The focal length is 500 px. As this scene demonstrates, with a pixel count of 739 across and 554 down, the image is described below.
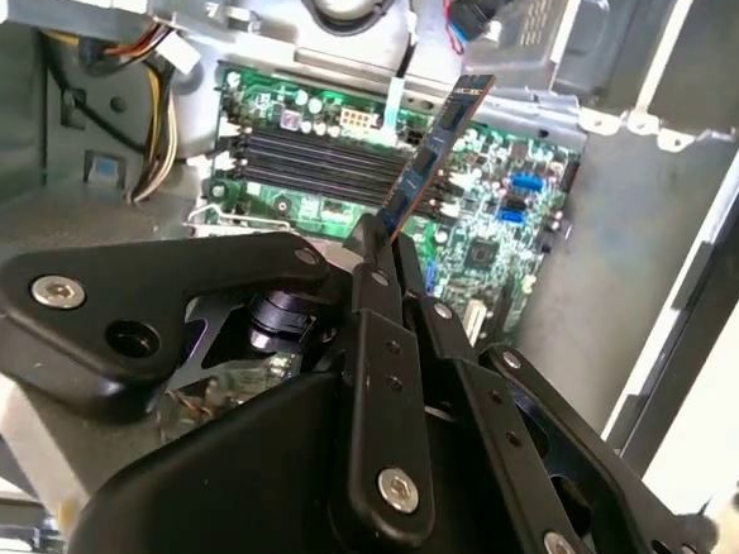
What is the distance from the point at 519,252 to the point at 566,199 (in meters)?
0.050

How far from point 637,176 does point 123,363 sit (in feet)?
0.994

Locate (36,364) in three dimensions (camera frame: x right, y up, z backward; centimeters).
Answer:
(-4.3, -1.1, -6.3)

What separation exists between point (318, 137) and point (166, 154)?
0.100 m

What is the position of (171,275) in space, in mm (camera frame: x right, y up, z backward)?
(-33, 0, -83)

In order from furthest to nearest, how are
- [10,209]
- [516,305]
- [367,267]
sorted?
[516,305]
[10,209]
[367,267]

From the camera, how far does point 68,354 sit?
61 millimetres

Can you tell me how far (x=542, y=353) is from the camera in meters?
0.361

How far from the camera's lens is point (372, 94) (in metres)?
0.327

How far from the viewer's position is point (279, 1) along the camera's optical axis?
305 mm

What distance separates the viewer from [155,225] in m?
0.285

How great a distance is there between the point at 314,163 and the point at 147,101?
0.114 metres

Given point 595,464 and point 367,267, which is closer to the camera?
point 595,464

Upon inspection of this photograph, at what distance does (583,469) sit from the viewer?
95 mm

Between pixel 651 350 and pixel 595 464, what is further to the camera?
pixel 651 350

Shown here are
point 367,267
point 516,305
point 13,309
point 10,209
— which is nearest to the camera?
point 13,309

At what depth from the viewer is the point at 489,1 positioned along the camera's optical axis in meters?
0.253

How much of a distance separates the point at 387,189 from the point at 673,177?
16.6cm

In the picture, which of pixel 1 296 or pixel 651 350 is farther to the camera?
pixel 651 350

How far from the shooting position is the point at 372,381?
8.0 cm

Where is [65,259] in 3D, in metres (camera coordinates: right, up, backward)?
(-0.046, 0.003, -0.074)

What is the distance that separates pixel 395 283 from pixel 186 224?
0.221 m

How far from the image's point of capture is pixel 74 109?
314 millimetres
